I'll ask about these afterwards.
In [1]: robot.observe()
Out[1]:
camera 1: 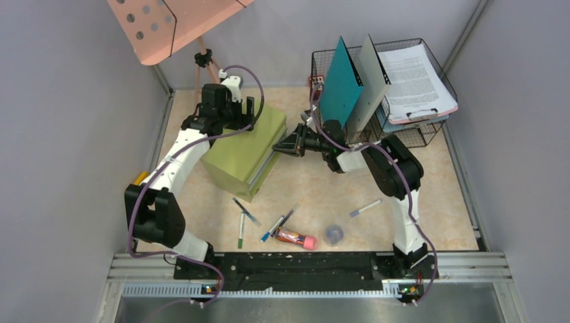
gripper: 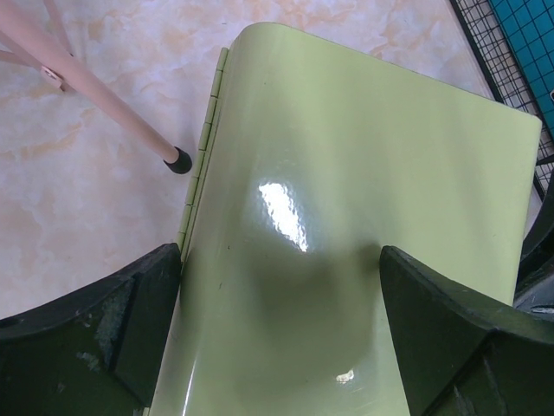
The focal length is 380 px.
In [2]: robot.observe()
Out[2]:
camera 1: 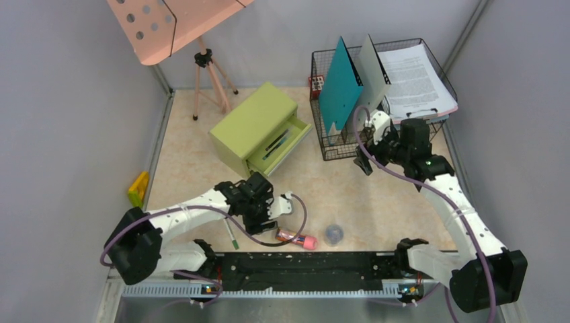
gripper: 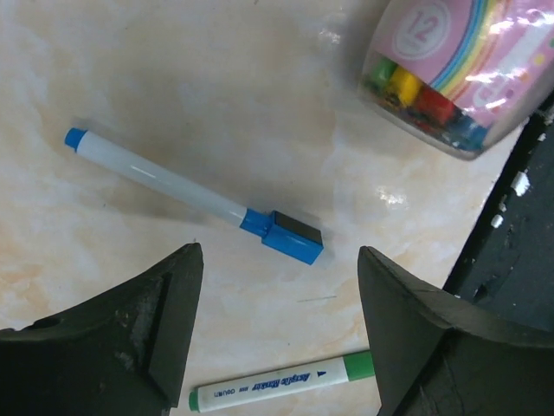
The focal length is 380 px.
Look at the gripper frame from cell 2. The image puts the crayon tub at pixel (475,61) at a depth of 89 millimeters.
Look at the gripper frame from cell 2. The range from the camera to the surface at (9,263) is 173 millimeters.
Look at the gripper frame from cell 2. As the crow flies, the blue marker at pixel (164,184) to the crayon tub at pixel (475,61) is 115 millimeters.
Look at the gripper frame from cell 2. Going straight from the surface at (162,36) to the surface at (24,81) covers 54 millimeters.
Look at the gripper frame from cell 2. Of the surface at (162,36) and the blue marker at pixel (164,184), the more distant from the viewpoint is the blue marker at pixel (164,184).
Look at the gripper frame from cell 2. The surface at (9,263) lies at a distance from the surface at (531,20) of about 216 millimeters.
